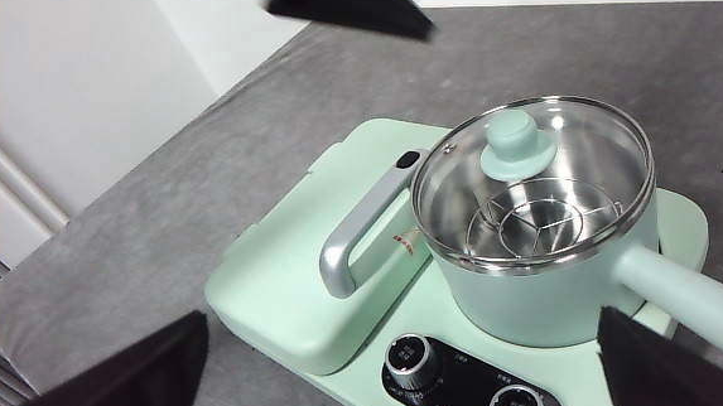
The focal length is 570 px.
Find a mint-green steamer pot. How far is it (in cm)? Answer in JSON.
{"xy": [534, 196], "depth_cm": 39.8}
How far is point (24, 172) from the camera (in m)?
1.391
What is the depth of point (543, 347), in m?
0.379
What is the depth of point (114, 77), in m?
1.476
